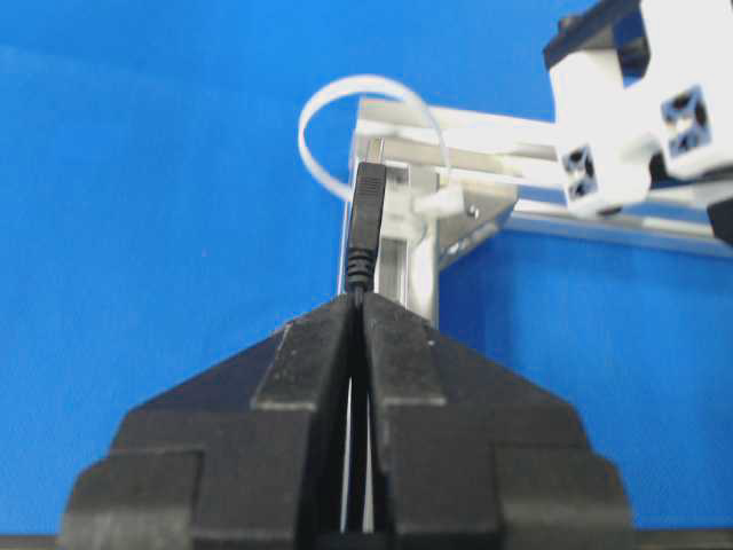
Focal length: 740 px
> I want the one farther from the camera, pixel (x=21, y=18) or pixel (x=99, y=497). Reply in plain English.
Pixel (x=21, y=18) is farther.
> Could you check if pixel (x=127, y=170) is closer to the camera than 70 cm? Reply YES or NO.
YES.
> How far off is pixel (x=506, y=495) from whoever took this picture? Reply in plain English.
7.9 cm, roughly.
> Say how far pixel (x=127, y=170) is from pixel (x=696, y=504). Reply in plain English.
Around 22.5 cm, point to point.
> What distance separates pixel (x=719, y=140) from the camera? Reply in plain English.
Close to 11.3 cm.
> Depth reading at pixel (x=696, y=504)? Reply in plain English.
Pixel (x=696, y=504) sits about 23.5 cm away.
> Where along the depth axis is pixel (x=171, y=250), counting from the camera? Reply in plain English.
25.8 cm or so.
